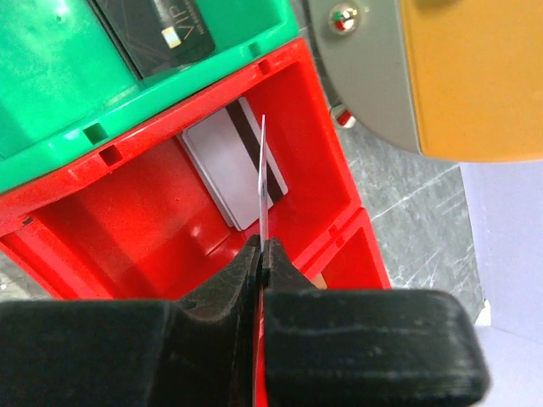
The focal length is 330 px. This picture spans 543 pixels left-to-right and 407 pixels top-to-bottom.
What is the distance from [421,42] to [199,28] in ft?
0.47

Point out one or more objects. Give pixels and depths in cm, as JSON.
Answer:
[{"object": "red bin", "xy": [127, 229], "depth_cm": 21.4}]

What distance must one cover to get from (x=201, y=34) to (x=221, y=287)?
0.19m

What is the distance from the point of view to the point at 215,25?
217mm

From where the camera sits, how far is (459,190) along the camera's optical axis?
518mm

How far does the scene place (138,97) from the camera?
0.452 feet

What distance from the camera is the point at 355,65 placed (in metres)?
0.26

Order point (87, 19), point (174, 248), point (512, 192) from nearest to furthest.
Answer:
point (87, 19) < point (174, 248) < point (512, 192)

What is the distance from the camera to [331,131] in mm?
212

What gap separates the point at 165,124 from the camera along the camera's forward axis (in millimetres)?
145

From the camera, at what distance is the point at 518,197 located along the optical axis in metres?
0.49

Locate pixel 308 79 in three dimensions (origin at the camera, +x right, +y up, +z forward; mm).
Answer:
(18, 71, 194)

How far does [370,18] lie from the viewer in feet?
0.75

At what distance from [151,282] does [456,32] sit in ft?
0.82

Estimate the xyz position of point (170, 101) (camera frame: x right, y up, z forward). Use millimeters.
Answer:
(-47, 44, 146)

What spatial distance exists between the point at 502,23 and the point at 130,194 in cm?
23.7

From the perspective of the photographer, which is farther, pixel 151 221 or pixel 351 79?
pixel 351 79

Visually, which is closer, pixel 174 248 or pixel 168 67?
pixel 168 67
